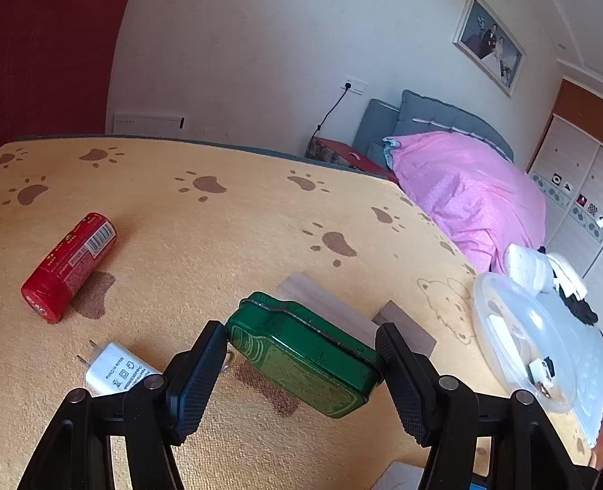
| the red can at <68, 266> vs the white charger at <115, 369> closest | the white charger |
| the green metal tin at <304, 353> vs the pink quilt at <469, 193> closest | the green metal tin |
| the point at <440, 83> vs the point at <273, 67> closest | the point at <273, 67> |
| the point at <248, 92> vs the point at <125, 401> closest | the point at <125, 401> |
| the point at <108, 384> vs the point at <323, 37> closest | the point at <108, 384> |
